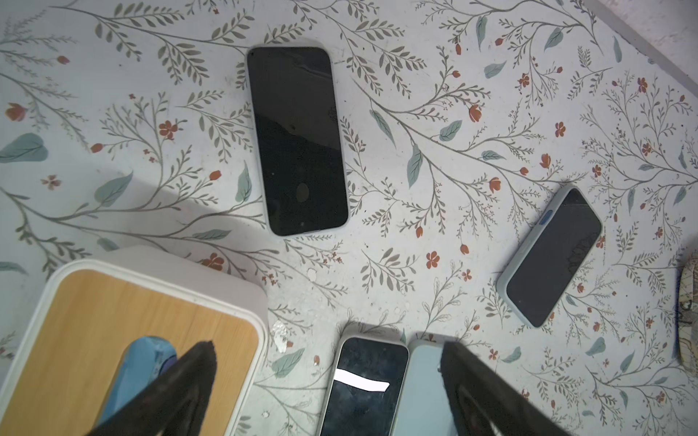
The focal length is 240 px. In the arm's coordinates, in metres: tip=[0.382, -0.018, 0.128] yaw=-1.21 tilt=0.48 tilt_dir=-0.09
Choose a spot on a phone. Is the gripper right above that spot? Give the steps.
Phone: pixel (294, 106)
Spot straight below the gripper: (301, 271)
Offset right in the image ~ -0.005 m
Offset up in the image ~ 0.130 m
Image right, in the arm's axes = (cos(yaw), sin(yaw)) = (cos(-1.21), sin(-1.21)) = (0.353, -0.936)
Image up, in the arm's axes = (-sin(yaw), cos(yaw)) = (0.936, 0.353)
Move = offset right * image right + offset up * image up = -0.005 * (0.353, -0.936) + 0.130 * (0.936, 0.353) = (0.120, 0.051) m
Goal = tip + move = (0.382, -0.018) + (0.120, 0.051) = (0.502, 0.033) m
Distance to move = sqrt(0.120**2 + 0.051**2) = 0.130 m
Lined up (within 0.02 m)? 0.130 >= 0.02, so no
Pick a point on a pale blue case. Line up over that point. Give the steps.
Pale blue case: pixel (502, 282)
Spot straight below the gripper: (301, 271)
Offset right in the image ~ 0.208 m
Offset up in the image ~ -0.022 m
Image right, in the arm's axes = (cos(yaw), sin(yaw)) = (cos(-1.21), sin(-1.21)) = (0.353, -0.936)
Image up, in the arm's axes = (-sin(yaw), cos(yaw)) = (0.936, 0.353)
Move = offset right * image right + offset up * image up = 0.208 * (0.353, -0.936) + (-0.022) * (0.936, 0.353) = (0.053, -0.202) m
Goal = tip + move = (0.382, -0.018) + (0.053, -0.202) = (0.435, -0.220) m
Distance to move = sqrt(0.053**2 + (-0.202)**2) = 0.209 m
Lined up before the move (within 0.02 m)? 0.209 >= 0.02, so no
